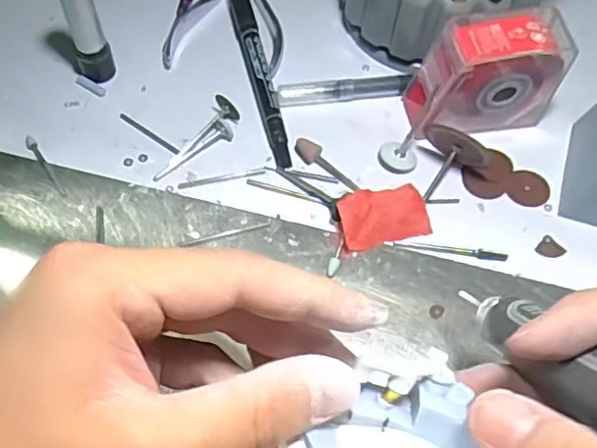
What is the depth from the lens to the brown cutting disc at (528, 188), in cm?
28.8
